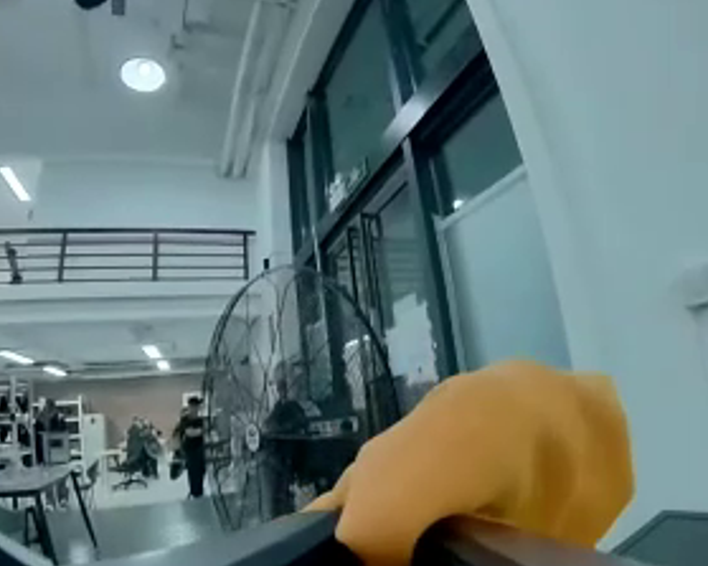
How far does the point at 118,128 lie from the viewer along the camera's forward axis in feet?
15.08

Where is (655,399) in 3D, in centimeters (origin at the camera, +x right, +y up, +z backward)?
(68.6, -25.4, -69.3)

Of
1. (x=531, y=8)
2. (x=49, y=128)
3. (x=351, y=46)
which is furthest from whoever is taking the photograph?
(x=49, y=128)

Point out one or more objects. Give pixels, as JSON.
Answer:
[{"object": "cloth", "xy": [498, 458]}]

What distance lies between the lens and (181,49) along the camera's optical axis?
3912 millimetres

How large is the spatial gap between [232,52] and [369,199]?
2.92 meters

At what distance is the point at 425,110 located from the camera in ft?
6.43

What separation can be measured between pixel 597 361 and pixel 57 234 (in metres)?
5.61

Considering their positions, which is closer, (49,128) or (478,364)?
(478,364)

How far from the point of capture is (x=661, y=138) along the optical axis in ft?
2.27

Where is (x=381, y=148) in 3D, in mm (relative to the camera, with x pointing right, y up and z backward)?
(170, 860, -2392)

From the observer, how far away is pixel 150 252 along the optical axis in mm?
4707

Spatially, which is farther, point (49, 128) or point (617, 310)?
point (49, 128)

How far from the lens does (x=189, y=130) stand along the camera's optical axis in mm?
4999

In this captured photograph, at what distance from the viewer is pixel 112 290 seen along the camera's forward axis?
4320 mm

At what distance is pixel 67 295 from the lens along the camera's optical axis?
4.07 m

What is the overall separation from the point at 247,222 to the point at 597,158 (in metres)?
4.96

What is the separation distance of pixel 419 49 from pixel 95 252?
4348mm
